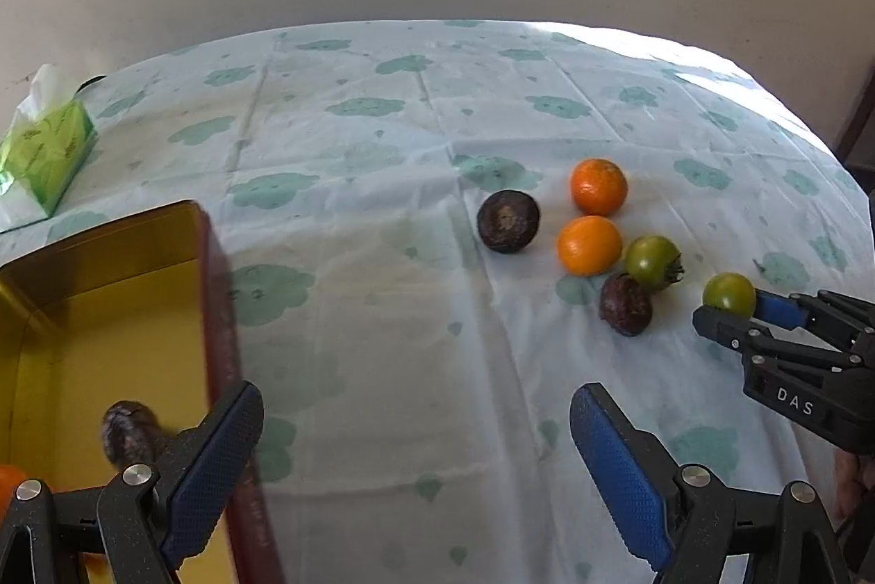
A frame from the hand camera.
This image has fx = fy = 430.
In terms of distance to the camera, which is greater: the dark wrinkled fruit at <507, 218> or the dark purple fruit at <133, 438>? the dark wrinkled fruit
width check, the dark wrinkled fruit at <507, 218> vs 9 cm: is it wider no
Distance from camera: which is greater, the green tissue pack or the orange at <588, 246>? the green tissue pack
